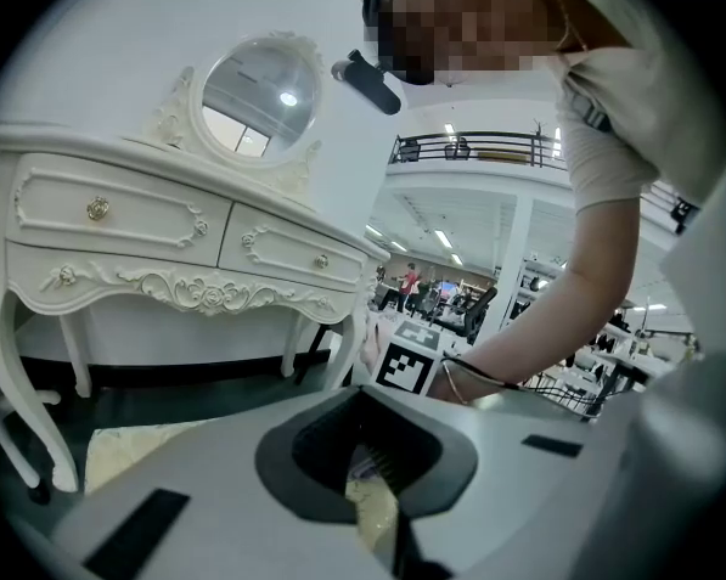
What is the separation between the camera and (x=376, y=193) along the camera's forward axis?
1.08 metres

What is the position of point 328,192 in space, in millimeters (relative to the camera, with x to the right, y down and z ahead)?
(-159, -464, 806)

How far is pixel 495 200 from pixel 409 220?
240.5 centimetres

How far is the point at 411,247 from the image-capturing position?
5594 mm

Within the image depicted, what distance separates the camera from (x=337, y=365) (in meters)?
0.66

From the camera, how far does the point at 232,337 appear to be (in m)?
0.69

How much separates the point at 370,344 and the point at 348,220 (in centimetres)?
66.2

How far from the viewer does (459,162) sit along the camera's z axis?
7.601 feet

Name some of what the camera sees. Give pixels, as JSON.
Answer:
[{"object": "seat", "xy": [148, 450]}]

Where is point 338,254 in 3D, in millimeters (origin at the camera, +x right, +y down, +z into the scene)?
(-59, -87, 442)

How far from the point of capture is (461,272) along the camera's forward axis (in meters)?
5.70

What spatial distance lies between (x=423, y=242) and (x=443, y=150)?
9.354 feet

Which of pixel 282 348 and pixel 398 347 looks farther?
pixel 282 348

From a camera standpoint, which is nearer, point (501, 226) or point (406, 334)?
point (406, 334)

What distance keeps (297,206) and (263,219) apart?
0.246 feet

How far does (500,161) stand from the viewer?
215.4cm

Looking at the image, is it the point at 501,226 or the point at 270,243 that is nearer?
the point at 270,243

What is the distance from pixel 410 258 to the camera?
581.7cm
